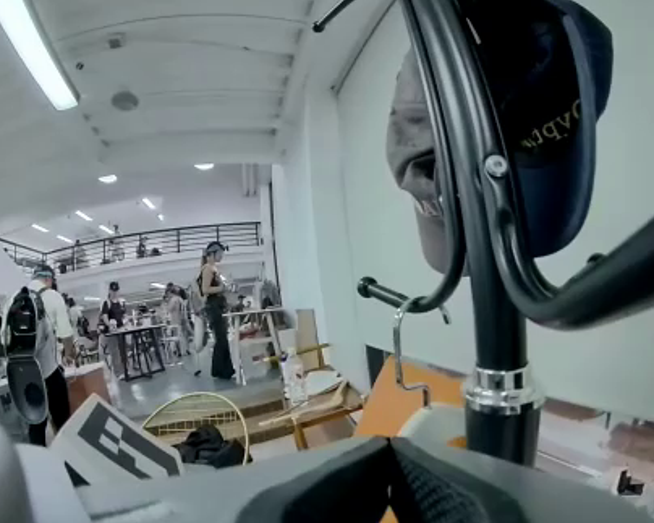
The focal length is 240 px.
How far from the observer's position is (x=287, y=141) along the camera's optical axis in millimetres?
2508

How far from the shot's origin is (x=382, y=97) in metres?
1.17

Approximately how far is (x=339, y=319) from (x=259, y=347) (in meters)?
1.59

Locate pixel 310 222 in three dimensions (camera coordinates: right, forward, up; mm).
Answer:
(-114, 1685, 257)

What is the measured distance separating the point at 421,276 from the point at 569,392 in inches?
25.20

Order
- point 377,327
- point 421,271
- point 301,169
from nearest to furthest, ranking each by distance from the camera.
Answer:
point 421,271
point 377,327
point 301,169

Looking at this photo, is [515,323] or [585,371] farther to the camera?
[585,371]

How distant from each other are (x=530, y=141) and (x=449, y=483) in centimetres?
24.0

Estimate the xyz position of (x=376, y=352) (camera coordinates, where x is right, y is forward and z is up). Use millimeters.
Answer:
(319, 1546, -607)

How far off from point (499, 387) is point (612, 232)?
19.23 inches

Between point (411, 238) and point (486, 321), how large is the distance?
887 millimetres

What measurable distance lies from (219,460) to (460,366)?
0.89 m

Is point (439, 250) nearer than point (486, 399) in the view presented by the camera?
No

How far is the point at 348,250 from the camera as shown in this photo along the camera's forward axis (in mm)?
1623

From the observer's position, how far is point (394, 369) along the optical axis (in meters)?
0.65

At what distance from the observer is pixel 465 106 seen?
4.81 inches

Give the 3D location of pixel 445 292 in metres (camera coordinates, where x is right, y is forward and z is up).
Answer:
(0.079, 0.150, -0.019)

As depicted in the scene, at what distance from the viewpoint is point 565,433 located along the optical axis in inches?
16.86

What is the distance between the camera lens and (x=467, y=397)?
11.7 centimetres

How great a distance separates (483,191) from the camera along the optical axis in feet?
0.37

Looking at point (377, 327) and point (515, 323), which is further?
point (377, 327)

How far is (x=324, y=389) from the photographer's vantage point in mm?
940

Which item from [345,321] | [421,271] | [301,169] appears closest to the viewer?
[421,271]
